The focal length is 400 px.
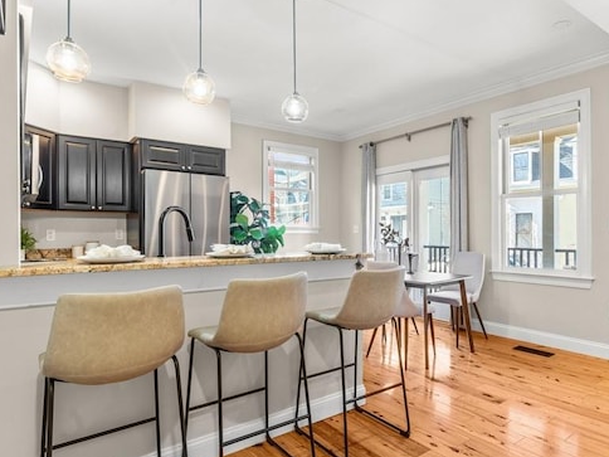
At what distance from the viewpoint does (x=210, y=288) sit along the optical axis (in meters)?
2.12

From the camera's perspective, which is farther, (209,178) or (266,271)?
(209,178)

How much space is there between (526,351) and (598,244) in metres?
1.21

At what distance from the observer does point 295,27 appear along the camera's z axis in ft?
10.4

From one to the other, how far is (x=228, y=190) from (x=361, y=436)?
3.26 m

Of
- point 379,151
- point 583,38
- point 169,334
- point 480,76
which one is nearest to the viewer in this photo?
point 169,334

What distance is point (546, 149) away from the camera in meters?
3.92

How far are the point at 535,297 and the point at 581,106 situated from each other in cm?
191

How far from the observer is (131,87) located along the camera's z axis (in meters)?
4.48

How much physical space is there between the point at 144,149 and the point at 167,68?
34.0 inches

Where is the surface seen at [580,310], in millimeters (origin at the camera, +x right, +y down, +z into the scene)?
(2646, 783, 3612)

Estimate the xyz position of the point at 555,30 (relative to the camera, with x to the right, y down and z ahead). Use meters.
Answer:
(2.02, -1.59, 3.12)

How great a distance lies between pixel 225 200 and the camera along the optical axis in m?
4.77

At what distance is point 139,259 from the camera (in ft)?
6.59

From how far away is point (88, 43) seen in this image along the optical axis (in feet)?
11.7

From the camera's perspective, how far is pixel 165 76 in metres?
4.26

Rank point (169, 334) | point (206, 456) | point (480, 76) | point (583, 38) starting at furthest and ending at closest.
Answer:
point (480, 76) → point (583, 38) → point (206, 456) → point (169, 334)

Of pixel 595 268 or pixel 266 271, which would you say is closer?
pixel 266 271

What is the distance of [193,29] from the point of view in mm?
3280

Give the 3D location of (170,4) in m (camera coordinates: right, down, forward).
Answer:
(-0.94, -1.59, 2.93)

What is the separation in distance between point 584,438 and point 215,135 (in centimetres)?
444

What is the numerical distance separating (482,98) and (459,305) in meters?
2.37

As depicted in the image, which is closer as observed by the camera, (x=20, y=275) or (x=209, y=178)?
(x=20, y=275)
